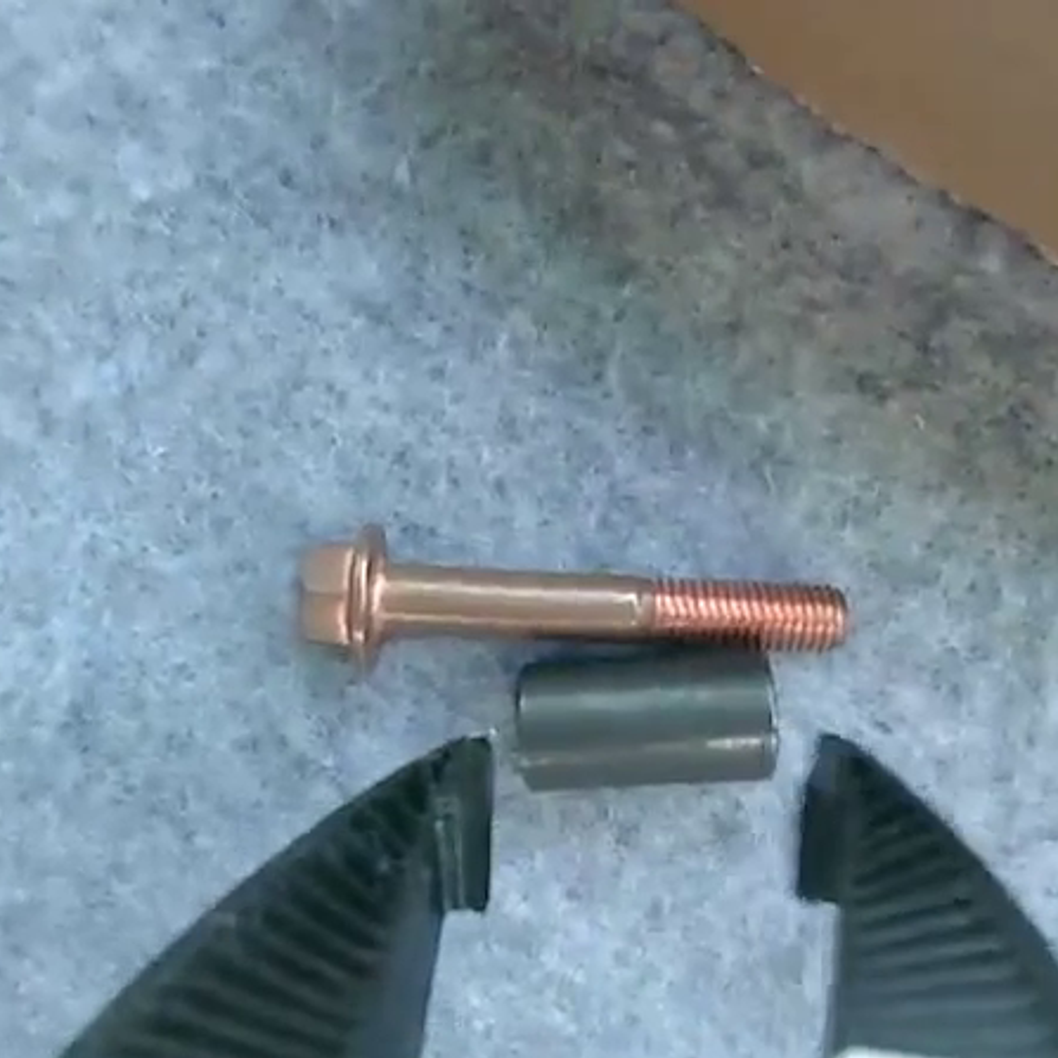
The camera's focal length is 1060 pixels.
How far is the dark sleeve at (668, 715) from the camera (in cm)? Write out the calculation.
Real size ≈ 3.6 cm
Edge pixels: (515, 724), (773, 710)
Apparent size = √((773 − 515)² + (724 − 710)²) = 258 px
Distance from the camera = focal length × real size / apparent size = 1060 × 3.6 / 258 = 14.8 cm
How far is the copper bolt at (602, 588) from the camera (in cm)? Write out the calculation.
Real size ≈ 7.5 cm
Edge pixels: (299, 592), (824, 586)
Apparent size = √((824 − 299)² + (592 − 586)²) = 525 px
Distance from the camera = focal length × real size / apparent size = 1060 × 7.5 / 525 = 15.1 cm
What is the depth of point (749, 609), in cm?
15.3
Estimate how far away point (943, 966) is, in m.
0.092
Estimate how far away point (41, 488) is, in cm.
16.6
